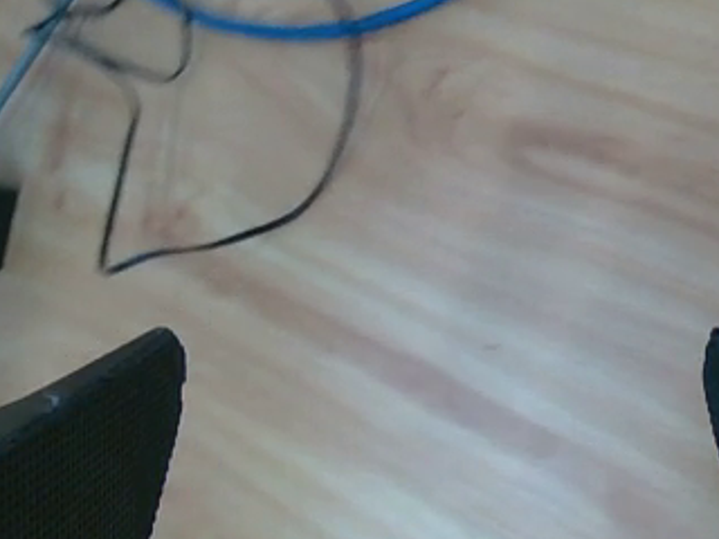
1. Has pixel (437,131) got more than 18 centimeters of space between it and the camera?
yes
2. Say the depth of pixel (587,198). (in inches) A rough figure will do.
Depth: 11 inches.
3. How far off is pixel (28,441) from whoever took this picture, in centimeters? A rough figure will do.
It's about 10 centimeters away.
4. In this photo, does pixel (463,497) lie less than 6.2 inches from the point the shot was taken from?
no
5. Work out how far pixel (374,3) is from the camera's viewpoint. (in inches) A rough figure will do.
Its depth is about 14 inches.
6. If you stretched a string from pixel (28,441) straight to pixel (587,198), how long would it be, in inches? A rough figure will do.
Close to 9 inches.
